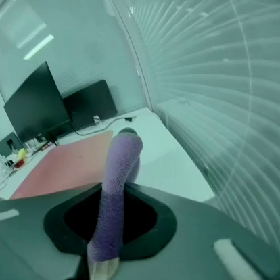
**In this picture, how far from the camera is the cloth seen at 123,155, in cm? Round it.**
The z-distance from the camera to the cloth seen at 123,155 is 10 cm.

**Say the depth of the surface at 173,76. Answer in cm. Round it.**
From the viewpoint of this photo, the surface at 173,76 is 34 cm away.

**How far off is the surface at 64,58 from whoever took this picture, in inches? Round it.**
The surface at 64,58 is at a depth of 18 in.

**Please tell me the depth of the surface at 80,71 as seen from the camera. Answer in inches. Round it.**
From the viewpoint of this photo, the surface at 80,71 is 21 in away.

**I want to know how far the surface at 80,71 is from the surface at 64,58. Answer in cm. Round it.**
The vector from the surface at 80,71 to the surface at 64,58 has a length of 16 cm.

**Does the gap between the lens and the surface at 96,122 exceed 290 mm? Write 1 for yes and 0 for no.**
1

